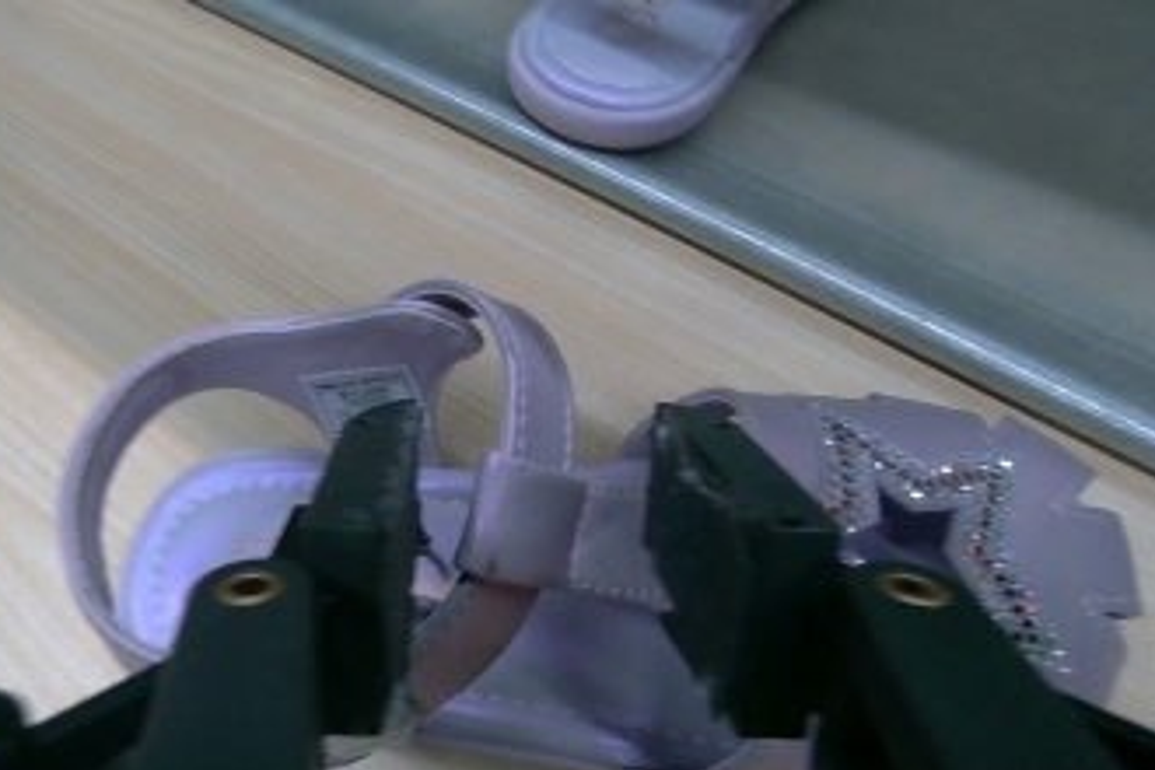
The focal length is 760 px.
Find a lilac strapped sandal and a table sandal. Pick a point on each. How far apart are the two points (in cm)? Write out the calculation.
Lilac strapped sandal: pixel (547, 680), depth ≈ 13.3 cm
Table sandal: pixel (624, 64), depth ≈ 18.3 cm
Gap across the image ≈ 13.4 cm
Depth gap = 18.3 - 13.3 = 5.0 cm
Straight-line distance = √(gap across the image² + depth gap²) = √(13.4² + 5.0²) = 14.3 cm
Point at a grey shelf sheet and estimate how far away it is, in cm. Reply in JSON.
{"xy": [946, 162], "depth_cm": 19.1}
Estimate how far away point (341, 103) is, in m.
0.22
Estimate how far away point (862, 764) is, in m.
0.07
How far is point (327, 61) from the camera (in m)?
0.22
